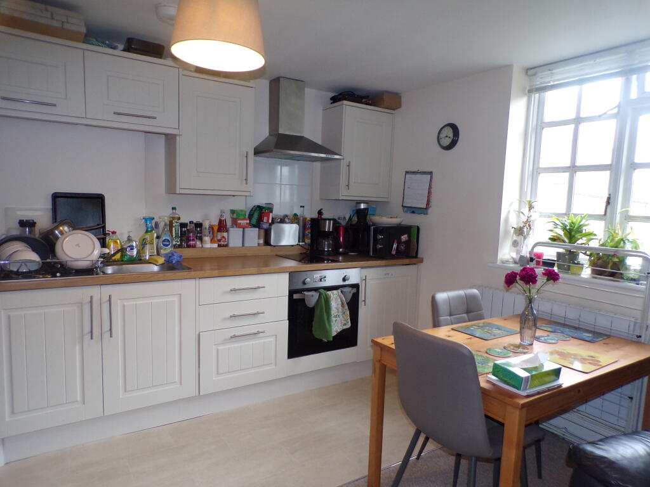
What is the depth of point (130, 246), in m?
2.886
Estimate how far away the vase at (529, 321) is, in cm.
197.6
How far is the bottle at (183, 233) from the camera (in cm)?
319.2
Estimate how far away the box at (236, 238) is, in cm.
341.2
